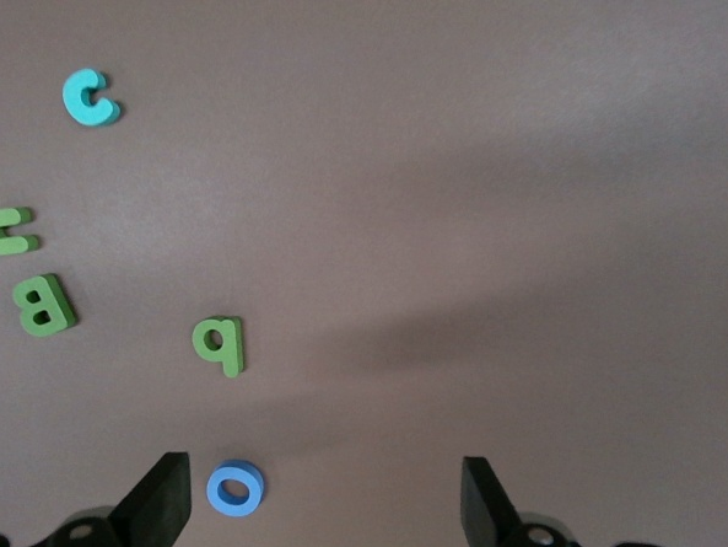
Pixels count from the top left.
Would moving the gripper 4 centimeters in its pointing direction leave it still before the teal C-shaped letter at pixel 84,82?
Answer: yes
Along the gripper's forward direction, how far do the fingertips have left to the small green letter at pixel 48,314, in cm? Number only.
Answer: 10.1
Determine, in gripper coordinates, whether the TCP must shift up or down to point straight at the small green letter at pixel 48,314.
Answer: up
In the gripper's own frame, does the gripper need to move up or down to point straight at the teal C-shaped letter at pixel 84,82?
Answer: up
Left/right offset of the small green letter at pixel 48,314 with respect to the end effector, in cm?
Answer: 16.0 to the left
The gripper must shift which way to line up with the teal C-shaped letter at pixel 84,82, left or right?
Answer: left
